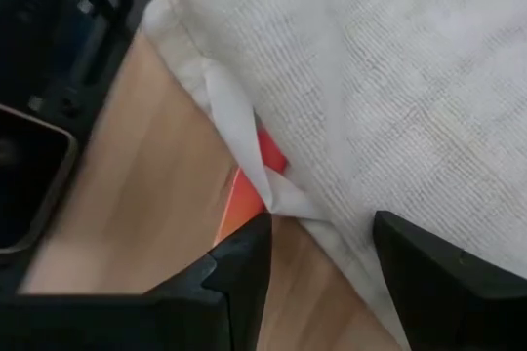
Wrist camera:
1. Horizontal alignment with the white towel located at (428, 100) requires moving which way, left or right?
Right.
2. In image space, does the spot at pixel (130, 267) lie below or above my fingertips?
Below.
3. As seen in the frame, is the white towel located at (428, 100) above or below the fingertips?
Above.
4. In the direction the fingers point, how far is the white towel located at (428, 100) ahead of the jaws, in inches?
0.8 inches.
